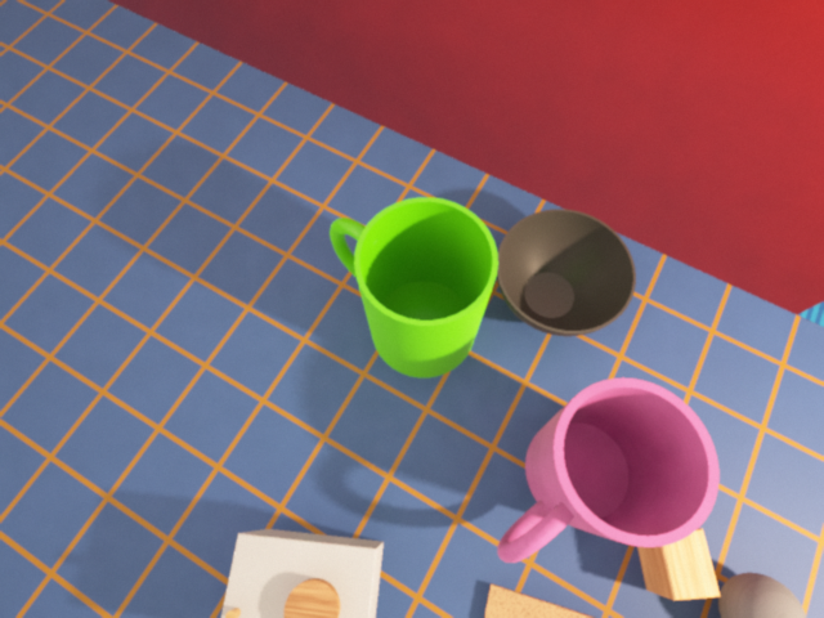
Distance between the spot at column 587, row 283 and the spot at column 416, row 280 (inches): 5.2
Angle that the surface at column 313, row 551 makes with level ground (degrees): 0
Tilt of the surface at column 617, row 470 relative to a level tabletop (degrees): 0
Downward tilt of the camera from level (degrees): 69
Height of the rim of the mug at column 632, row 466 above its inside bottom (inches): 3.6
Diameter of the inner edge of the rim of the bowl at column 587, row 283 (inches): 3.6
